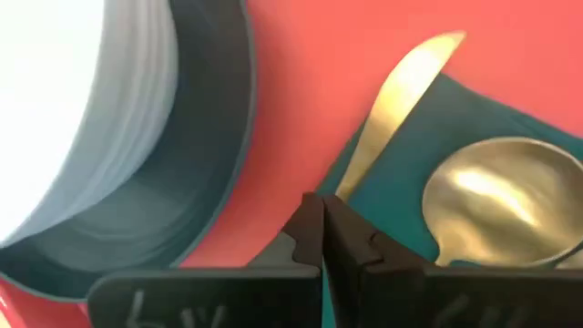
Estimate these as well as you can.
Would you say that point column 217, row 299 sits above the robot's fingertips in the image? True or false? false
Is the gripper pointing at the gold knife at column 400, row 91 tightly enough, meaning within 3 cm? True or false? false
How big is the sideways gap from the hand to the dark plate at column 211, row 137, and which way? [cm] left by 5.1 cm
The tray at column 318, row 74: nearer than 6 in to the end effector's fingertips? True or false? true
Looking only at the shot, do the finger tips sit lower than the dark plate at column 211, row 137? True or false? true
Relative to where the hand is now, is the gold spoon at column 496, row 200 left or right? right
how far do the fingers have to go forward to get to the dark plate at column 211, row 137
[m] around 0.050 m
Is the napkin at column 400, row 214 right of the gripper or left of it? right
